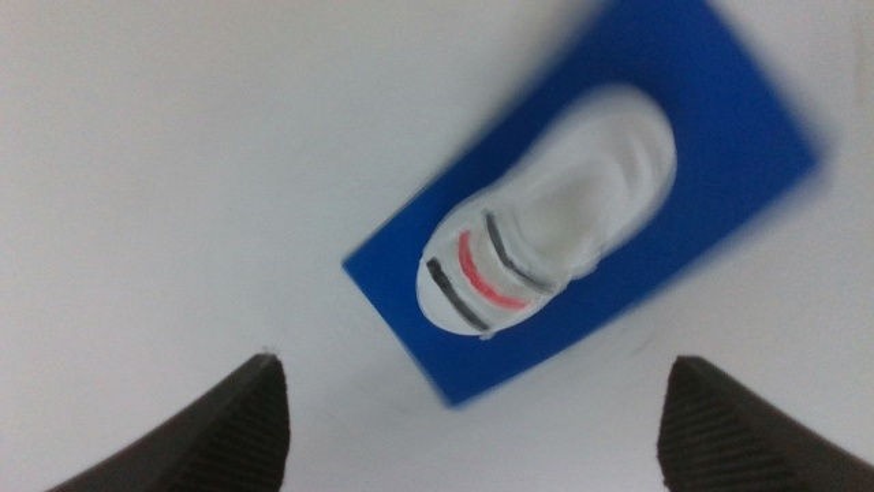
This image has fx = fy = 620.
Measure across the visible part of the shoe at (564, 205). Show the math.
Physical size: about 12.9 cm
Endpoints: (428, 317), (668, 121)
Size in pixels = sqrt((668 - 428)^2 + (317 - 121)^2) = 310 px
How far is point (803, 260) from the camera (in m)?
0.244
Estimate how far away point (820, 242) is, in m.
0.241
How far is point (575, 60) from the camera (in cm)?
24.9
